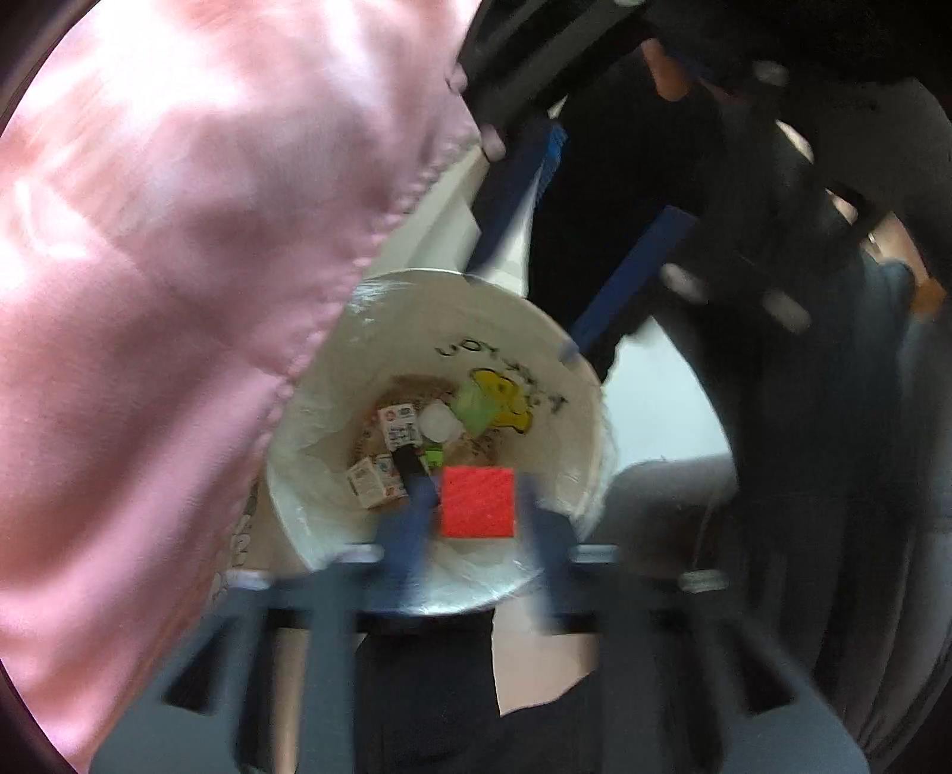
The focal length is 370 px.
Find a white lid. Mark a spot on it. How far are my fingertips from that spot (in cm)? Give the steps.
Where the fingertips would meet: pixel (479, 491), depth ≈ 13.1 cm
White lid: pixel (438, 421), depth ≈ 46.0 cm
Ahead = object depth - fingertip depth = 46.0 - 13.1 = 32.9 cm
Right of the fingertips ≈ -5.3 cm
Down from the fingertips ≈ -0.2 cm
Total distance = sqrt(ahead^2 + right^2 + down^2) = sqrt(32.9^2 + (-5.3)^2 + (-0.2)^2) = 33.3 cm
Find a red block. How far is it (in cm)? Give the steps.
Position in the image: (478, 502)
Edges: (440, 502), (514, 502)
Size in pixels = 514 - 440 = 74 px
True size ≈ 1.8 cm
Depth = focal length * true size / size in pixels = 370 * 1.8 / 74 = 9.0 cm
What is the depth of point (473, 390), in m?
0.43
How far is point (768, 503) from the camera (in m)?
0.16
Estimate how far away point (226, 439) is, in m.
0.09
